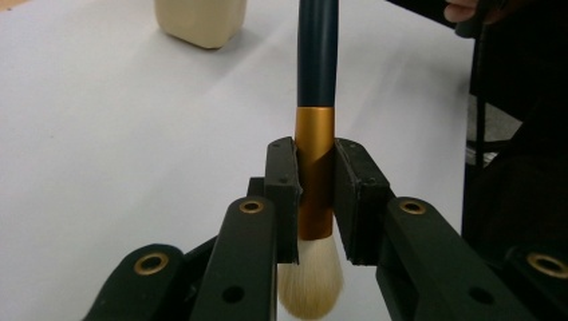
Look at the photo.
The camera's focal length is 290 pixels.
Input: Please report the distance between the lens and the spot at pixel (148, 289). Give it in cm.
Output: 5.1 centimeters
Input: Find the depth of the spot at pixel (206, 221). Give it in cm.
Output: 21.8 centimeters
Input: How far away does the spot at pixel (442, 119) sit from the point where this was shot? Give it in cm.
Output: 34.5 centimeters
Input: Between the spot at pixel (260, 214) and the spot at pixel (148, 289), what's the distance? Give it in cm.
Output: 2.7 centimeters
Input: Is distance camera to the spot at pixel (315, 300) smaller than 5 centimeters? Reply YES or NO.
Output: NO
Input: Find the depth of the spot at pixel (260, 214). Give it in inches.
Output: 2.7 inches
